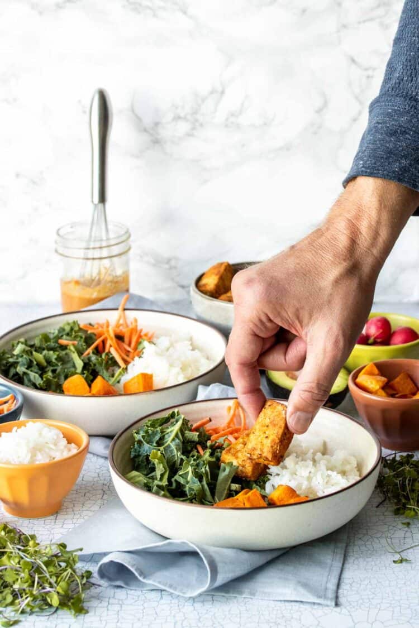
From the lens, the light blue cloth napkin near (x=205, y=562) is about 0.834 meters away.
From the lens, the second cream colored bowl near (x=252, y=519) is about 0.844 meters away.
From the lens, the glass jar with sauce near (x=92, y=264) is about 1.313 meters away.
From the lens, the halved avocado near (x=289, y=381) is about 1.071 meters away.
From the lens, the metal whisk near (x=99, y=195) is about 1.322 meters away.
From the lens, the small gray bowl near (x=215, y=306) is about 1.200 meters away.
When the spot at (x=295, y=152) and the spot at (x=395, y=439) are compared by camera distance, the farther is the spot at (x=295, y=152).
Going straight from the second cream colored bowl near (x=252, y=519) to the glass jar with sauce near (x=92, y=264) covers 0.530 meters.
